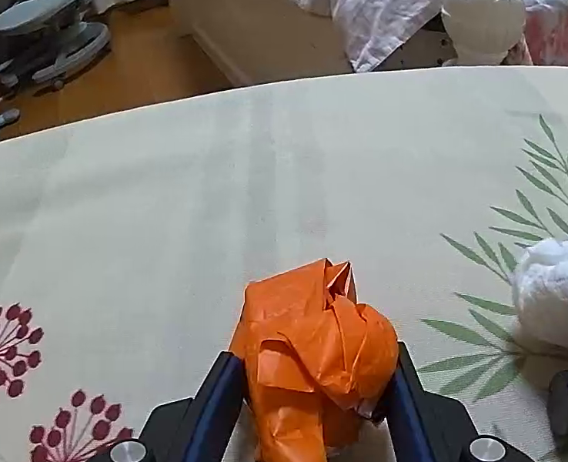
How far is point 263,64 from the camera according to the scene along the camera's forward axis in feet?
3.52

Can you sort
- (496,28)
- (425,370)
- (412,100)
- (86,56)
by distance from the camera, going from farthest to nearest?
1. (86,56)
2. (496,28)
3. (412,100)
4. (425,370)

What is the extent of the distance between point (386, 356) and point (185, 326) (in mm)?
84

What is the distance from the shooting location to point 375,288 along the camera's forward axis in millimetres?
163

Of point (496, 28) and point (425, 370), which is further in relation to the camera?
point (496, 28)

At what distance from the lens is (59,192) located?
229mm

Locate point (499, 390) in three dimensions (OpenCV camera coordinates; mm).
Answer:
(66, 49, 129)

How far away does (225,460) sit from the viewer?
0.411 ft

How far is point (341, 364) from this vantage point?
0.313 ft

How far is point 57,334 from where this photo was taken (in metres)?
0.17

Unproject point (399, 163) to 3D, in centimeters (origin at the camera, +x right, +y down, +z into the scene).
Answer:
(5.2, -3.1, 20.9)

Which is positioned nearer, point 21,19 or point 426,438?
point 426,438

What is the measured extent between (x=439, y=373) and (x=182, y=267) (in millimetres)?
103

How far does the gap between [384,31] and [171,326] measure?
450 millimetres

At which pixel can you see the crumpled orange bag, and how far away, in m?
(316, 372), 0.093 m

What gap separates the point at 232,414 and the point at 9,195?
20.6 centimetres

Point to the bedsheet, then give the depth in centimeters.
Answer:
(151, 206), 21.0 centimeters

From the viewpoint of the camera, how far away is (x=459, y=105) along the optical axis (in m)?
0.24

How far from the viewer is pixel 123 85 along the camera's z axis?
1743 millimetres
